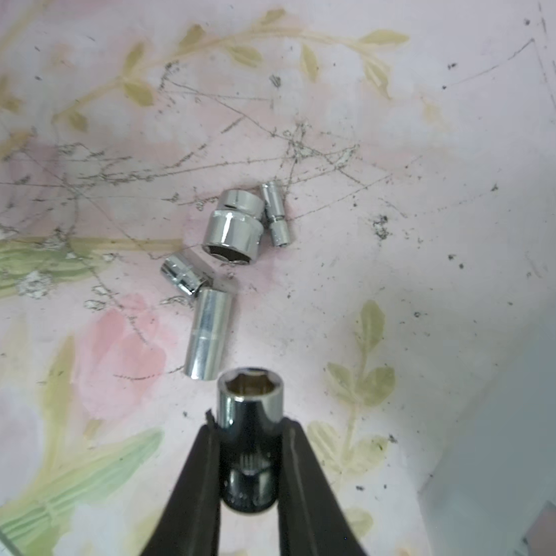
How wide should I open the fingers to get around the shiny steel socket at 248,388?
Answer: From the image, the width of the shiny steel socket at 248,388 is estimated at 1.4 centimeters.
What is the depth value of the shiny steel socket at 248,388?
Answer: From the lens, the shiny steel socket at 248,388 is about 8.4 centimeters away.
